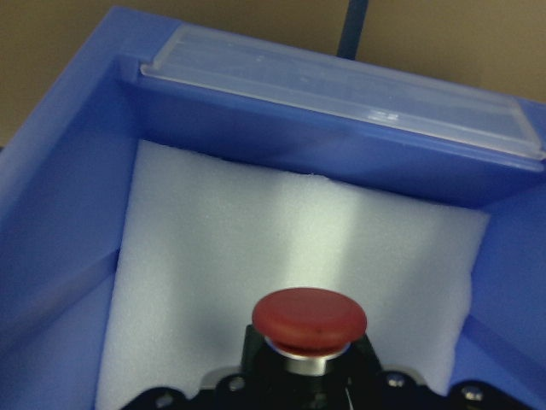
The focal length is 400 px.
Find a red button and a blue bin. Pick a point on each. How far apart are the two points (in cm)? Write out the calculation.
Red button: pixel (305, 320), depth ≈ 13.2 cm
Blue bin: pixel (162, 80), depth ≈ 14.3 cm
Difference across the image ≈ 9.8 cm
Depth difference = 14.3 - 13.2 = 1.1 cm
Distance = √(difference across the image² + depth difference²) = √(9.8² + 1.1²) = 9.9 cm
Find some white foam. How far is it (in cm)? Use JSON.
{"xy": [220, 234], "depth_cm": 19.0}
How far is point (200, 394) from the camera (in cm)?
11.5
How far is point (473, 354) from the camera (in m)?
0.190
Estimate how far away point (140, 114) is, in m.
0.162
